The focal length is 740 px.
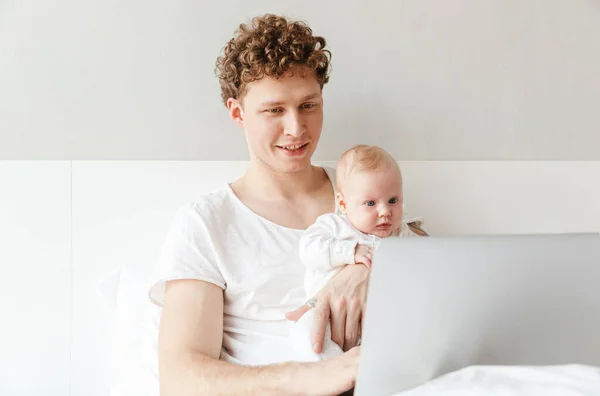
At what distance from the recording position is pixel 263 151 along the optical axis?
5.91ft

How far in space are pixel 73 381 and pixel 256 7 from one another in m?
1.12

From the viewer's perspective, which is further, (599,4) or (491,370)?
(599,4)

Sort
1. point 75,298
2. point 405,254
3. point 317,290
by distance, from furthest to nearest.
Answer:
1. point 75,298
2. point 317,290
3. point 405,254

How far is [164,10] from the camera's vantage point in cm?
203

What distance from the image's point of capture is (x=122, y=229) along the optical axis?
1965 millimetres

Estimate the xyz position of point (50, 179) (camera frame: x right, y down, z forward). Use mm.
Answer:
(-649, -48, 1928)

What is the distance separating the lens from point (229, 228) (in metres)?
1.77

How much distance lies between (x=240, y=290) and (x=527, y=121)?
3.60 feet

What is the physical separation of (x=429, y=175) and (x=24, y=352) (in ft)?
3.94

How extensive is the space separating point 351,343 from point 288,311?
0.80ft

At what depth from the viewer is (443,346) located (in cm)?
104

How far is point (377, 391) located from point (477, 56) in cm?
145

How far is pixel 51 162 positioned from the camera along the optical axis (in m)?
1.93

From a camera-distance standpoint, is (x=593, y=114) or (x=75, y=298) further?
(x=593, y=114)

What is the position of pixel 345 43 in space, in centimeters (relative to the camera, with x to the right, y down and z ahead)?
(13, -45, 214)

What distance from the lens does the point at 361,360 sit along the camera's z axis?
3.36 feet

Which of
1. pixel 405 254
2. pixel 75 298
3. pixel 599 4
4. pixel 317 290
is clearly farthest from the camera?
pixel 599 4

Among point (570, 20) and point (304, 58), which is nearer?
point (304, 58)

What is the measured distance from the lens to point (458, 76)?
2221mm

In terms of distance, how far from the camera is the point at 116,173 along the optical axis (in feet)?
6.44

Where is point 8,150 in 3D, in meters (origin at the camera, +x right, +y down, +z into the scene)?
(-0.77, -0.13, 1.96)

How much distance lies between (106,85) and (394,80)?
2.69ft
